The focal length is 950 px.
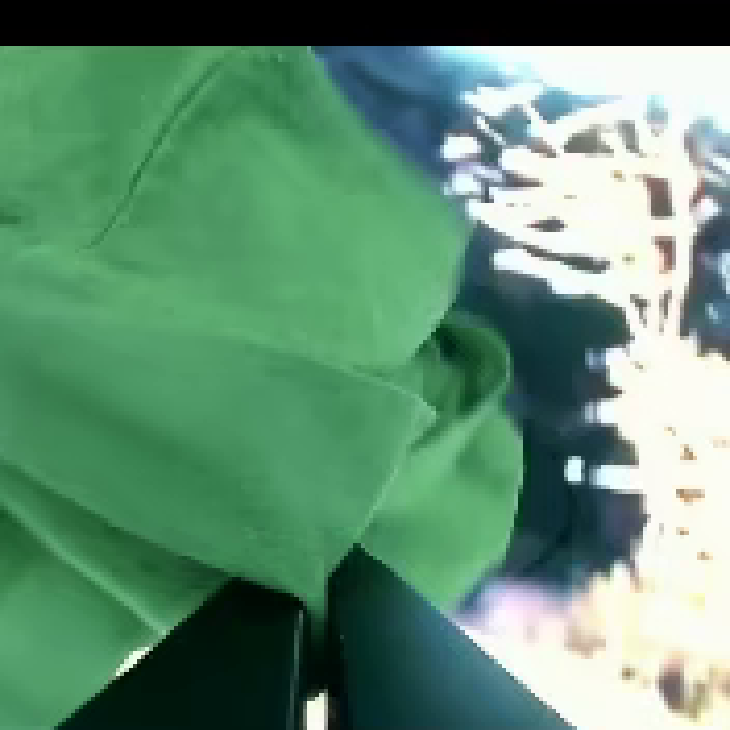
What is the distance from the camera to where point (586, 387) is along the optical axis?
0.392 meters

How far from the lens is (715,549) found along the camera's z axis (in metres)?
0.389

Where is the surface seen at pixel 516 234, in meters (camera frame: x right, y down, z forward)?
(0.061, -0.053, 0.396)

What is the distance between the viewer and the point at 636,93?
0.394 m

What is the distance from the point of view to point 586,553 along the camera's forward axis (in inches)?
15.37

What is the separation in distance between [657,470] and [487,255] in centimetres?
11.1

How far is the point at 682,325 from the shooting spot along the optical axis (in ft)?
1.282

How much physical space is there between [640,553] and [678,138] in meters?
0.166

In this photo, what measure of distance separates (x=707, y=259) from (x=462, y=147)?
0.107 metres

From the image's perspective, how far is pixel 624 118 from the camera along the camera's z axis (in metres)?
0.394

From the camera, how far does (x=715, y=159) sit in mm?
392

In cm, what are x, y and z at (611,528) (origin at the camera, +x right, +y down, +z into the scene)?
(10.1, 6.7, 39.0)

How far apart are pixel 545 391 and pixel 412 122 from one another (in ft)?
0.399

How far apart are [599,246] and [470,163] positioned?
0.062m

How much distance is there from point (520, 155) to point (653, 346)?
0.094 m

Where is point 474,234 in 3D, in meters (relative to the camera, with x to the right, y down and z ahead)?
(0.044, -0.053, 0.396)

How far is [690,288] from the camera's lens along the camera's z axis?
391mm

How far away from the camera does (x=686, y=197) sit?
1.288 ft
